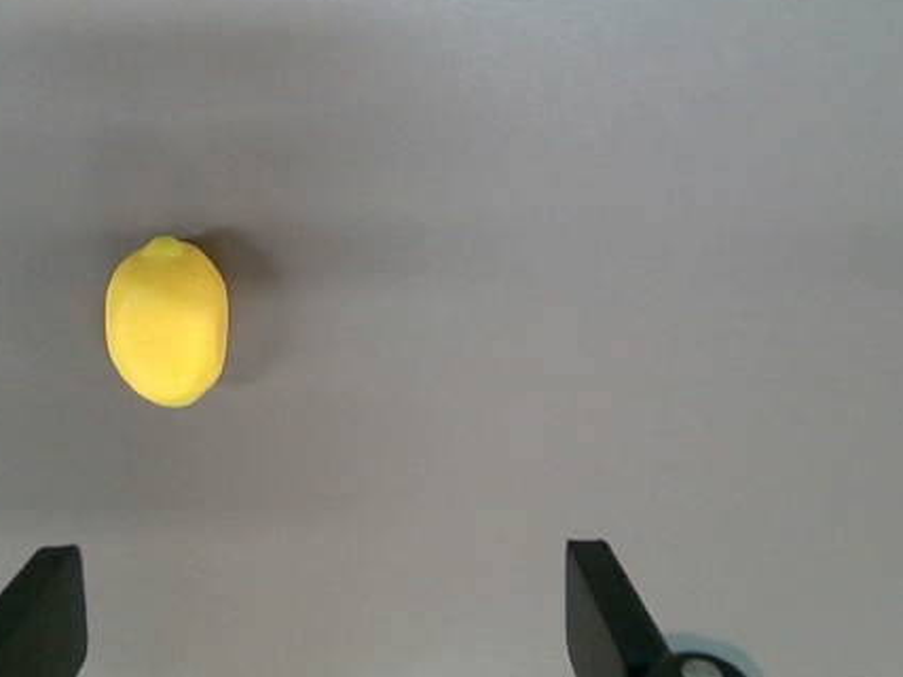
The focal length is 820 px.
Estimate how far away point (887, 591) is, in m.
0.514
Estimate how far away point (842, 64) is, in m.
0.417
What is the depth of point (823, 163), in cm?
43.2
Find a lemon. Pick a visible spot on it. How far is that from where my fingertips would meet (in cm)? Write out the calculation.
Where the fingertips would meet: at (325, 557), depth ≈ 16.4 cm
Lemon: at (166, 293), depth ≈ 39.9 cm
Ahead = object depth − fingertip depth = 39.9 − 16.4 = 23.5 cm
Right of the fingertips ≈ -9.3 cm
Down from the fingertips ≈ -4.3 cm
Total distance = √(ahead² + right² + down²) = √(23.5² + (-9.3)² + (-4.3)²) = 25.6 cm
